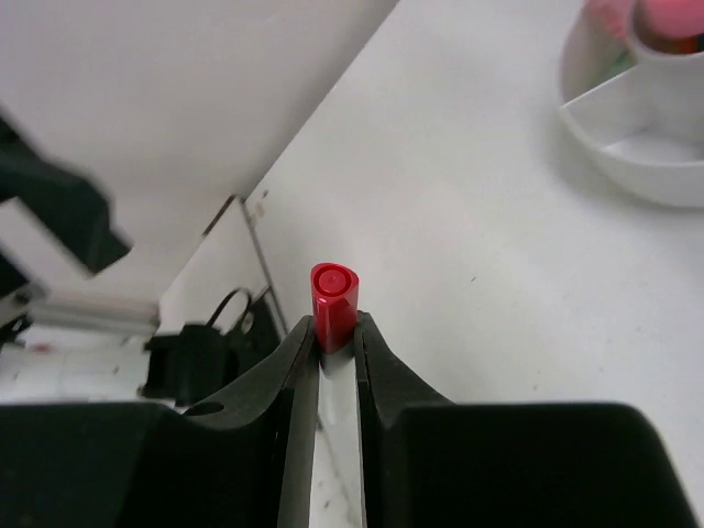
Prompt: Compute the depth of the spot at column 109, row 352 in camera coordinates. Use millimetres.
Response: 431

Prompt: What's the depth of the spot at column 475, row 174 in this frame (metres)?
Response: 0.405

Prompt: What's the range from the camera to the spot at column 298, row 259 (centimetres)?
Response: 55.9

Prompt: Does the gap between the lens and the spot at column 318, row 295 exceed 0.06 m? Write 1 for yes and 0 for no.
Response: 1

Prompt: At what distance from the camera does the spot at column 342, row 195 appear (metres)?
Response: 0.528

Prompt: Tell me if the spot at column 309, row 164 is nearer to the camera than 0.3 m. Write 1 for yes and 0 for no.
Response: 0

